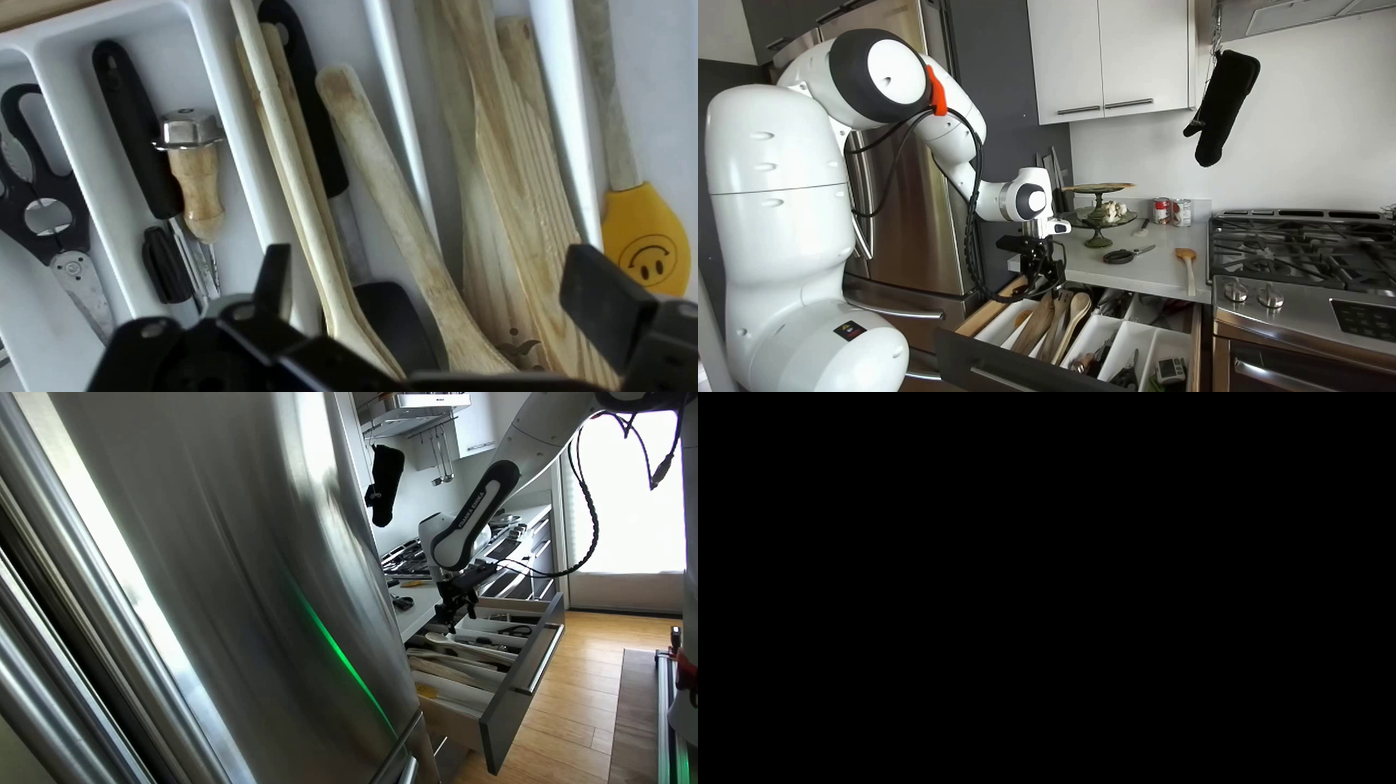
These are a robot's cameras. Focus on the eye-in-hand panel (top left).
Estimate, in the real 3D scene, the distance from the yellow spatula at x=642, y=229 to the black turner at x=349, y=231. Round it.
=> The straight-line distance between the yellow spatula at x=642, y=229 and the black turner at x=349, y=231 is 19 cm.
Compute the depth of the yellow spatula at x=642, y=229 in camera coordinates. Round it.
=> Measured from the camera, the yellow spatula at x=642, y=229 is 32 cm away.
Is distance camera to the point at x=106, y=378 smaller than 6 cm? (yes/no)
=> no
